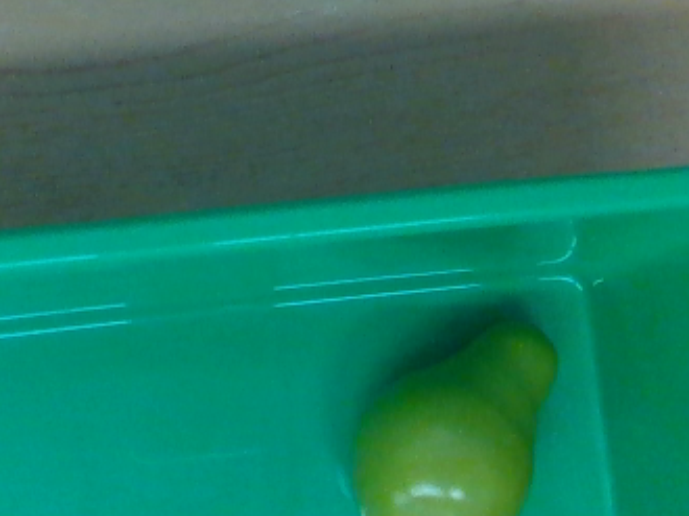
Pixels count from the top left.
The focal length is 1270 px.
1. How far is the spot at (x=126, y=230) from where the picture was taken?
~36.1 centimeters.
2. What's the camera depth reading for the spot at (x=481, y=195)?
~37.5 centimeters.
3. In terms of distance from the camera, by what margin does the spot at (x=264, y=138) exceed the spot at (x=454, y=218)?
~12.4 centimeters.
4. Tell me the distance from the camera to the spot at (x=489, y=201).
~37.5 centimeters.
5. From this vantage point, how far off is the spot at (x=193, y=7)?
~49.2 centimeters.
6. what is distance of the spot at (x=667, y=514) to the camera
~47.2 centimeters.
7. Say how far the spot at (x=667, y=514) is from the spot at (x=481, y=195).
~16.6 centimeters.
